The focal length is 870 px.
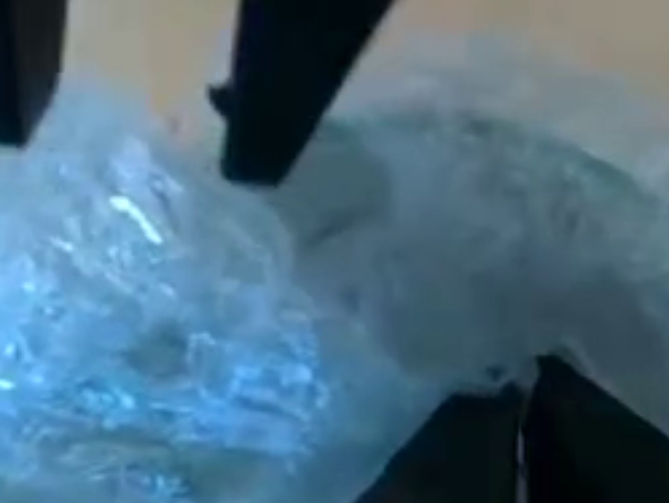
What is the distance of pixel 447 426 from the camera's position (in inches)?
3.25

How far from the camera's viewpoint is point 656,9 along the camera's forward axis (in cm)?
18.4

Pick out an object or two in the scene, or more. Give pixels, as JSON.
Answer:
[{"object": "bubble wrap", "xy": [527, 342]}]

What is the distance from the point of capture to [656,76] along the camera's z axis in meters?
0.19

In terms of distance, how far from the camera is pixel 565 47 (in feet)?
0.61

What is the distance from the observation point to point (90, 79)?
18.4cm

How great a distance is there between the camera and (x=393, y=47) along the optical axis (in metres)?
0.18

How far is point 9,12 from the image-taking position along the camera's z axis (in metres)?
0.05
